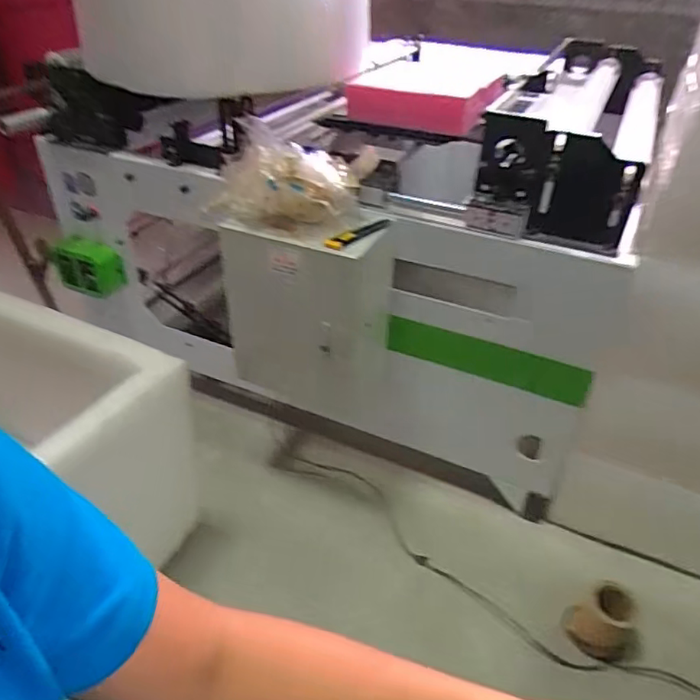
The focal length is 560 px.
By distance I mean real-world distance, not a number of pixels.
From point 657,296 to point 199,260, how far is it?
1186mm

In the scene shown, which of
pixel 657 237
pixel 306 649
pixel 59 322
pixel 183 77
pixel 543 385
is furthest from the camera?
pixel 183 77

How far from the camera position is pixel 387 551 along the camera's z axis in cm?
135.2

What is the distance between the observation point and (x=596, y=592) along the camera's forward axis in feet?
3.902

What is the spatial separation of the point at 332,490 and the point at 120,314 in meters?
0.866

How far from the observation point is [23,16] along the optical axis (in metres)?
1.364

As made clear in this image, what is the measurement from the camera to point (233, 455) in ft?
4.944

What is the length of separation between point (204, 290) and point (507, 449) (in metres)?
0.974

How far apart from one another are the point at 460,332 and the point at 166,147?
2.776ft

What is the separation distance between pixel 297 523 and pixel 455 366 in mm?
548

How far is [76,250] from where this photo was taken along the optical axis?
5.259 ft

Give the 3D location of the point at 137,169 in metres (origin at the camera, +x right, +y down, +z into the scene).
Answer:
(-0.531, -0.451, 1.404)

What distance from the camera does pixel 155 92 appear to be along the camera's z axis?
1317mm

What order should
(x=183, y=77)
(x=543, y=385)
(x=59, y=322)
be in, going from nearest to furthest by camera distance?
(x=59, y=322) < (x=543, y=385) < (x=183, y=77)

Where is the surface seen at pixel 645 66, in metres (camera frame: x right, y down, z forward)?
(0.895, -0.858, 1.708)

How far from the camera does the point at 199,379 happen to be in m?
1.770

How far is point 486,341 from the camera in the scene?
1.250m

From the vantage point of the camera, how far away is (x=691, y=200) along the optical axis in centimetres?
93.8

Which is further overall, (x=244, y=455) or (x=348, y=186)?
(x=244, y=455)

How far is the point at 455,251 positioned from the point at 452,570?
73.3cm

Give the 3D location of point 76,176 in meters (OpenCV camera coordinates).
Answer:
(-0.734, -0.465, 1.510)

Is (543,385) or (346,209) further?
(543,385)

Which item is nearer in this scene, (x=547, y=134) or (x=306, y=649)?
(x=306, y=649)
